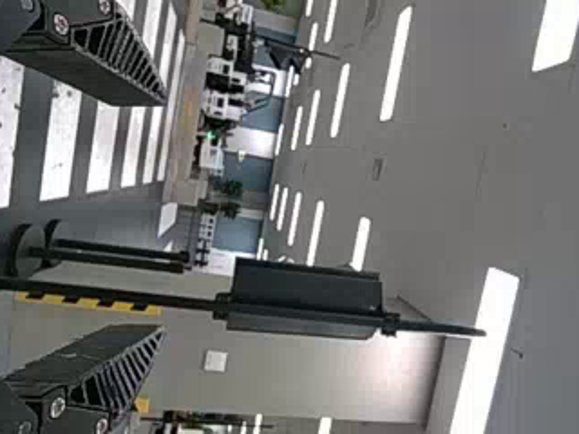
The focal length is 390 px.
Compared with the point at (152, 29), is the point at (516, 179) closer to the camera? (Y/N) Y
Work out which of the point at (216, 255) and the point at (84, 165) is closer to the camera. point at (84, 165)
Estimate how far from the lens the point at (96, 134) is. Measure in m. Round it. 3.0
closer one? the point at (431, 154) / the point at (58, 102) point at (58, 102)
